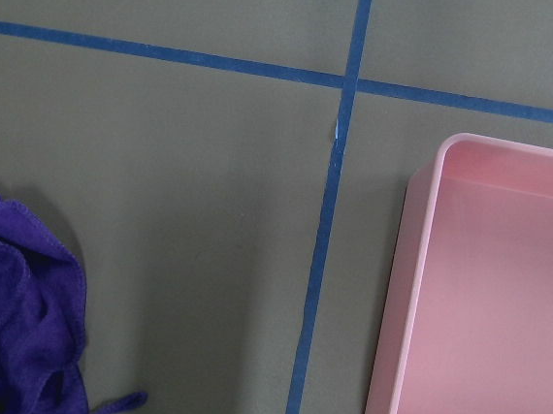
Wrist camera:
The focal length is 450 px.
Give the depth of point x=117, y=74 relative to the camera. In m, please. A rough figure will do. Looks like 0.35 m.
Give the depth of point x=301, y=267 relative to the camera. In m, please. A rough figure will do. Looks like 0.34 m.
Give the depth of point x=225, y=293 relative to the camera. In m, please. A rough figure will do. Looks like 0.35 m.
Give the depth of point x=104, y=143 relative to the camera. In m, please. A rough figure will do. Looks like 0.35 m.
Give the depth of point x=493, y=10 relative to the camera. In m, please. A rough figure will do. Looks like 0.34 m.
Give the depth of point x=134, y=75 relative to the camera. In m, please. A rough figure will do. Looks like 0.35 m.
